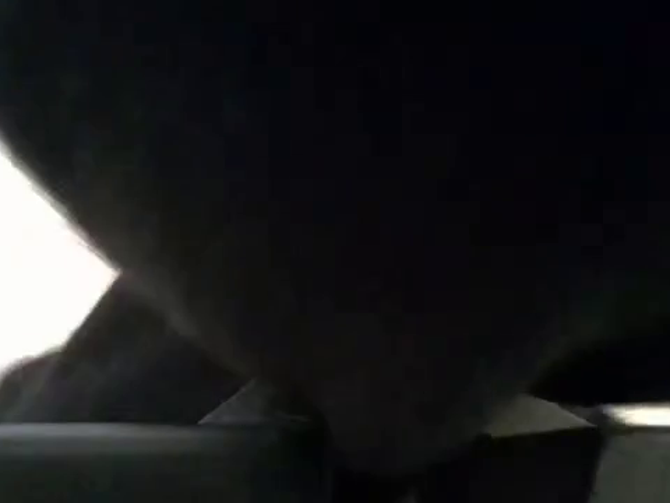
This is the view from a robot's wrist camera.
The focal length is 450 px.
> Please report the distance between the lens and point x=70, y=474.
That's 35 mm.
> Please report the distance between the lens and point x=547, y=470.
That's 44 mm.
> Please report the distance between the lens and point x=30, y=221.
That's 270 mm.
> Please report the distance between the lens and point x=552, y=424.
That's 59 mm.
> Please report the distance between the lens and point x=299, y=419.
That's 61 mm.
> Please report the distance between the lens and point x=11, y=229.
That's 268 mm.
